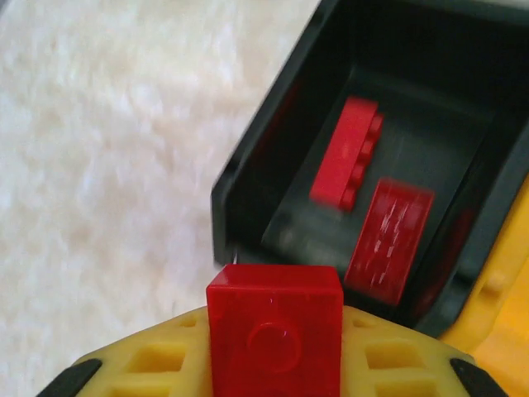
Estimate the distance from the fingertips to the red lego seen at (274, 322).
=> Approximately 0.9in.
